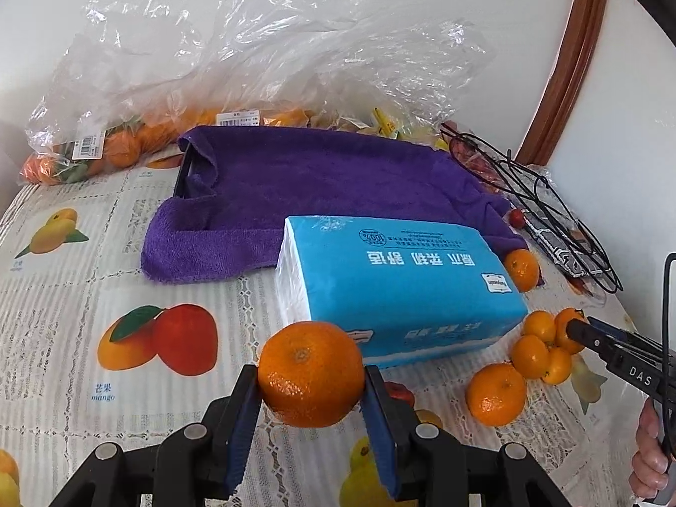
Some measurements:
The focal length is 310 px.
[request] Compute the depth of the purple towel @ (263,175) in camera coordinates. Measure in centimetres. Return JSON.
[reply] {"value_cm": 30.3}
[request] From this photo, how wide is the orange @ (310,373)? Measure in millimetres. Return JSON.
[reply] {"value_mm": 37}
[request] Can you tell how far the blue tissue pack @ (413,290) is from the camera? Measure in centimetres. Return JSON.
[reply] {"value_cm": 15.5}
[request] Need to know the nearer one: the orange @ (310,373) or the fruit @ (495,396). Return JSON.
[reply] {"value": "orange"}
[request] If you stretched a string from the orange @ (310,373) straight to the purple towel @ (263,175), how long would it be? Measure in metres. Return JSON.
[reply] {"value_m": 0.260}
